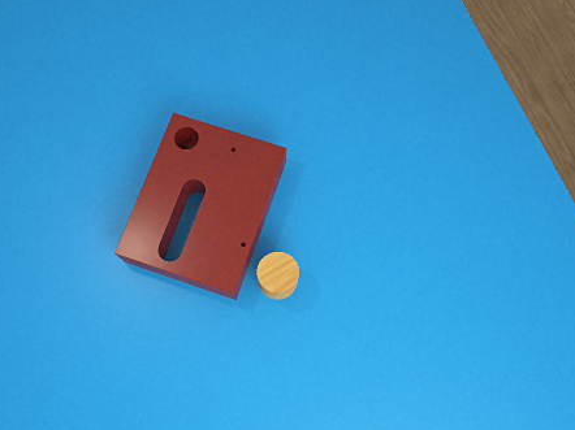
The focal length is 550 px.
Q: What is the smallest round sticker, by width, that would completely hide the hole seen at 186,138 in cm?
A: roughly 2.7 centimeters
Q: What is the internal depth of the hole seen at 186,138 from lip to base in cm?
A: roughly 2.9 centimeters
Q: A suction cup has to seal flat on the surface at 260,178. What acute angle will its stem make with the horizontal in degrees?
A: roughly 90°
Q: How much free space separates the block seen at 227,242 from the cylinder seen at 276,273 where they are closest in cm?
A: roughly 1.4 centimeters
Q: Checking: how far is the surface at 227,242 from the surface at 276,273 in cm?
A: roughly 6.2 centimeters
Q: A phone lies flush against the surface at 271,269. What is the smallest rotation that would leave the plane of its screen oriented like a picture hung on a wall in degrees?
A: roughly 90°
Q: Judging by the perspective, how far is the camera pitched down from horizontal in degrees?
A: roughly 72°
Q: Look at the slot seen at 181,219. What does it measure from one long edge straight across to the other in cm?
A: roughly 2.6 centimeters
